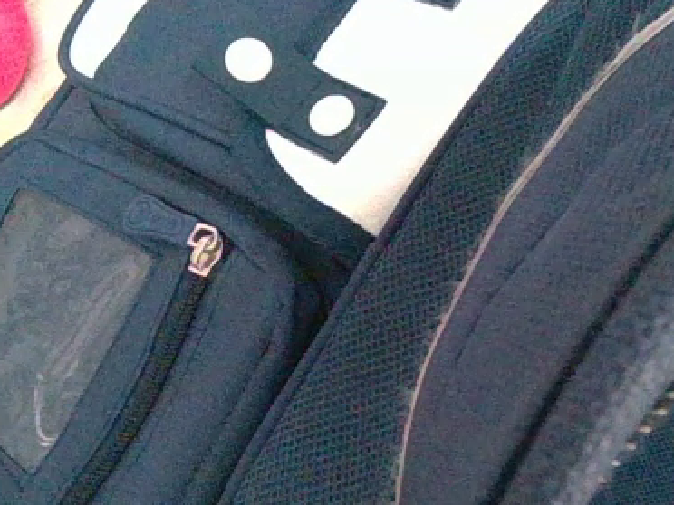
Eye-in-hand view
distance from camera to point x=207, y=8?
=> Roughly 265 millimetres
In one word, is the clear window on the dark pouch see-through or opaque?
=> See-through
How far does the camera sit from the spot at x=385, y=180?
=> Roughly 196 millimetres
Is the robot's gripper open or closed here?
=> No gripper is visible
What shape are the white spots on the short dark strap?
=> Round, like circles
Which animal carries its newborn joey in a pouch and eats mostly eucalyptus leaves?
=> The koala
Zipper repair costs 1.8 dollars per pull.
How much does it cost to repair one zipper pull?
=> It costs 1.8 dollars per pull.
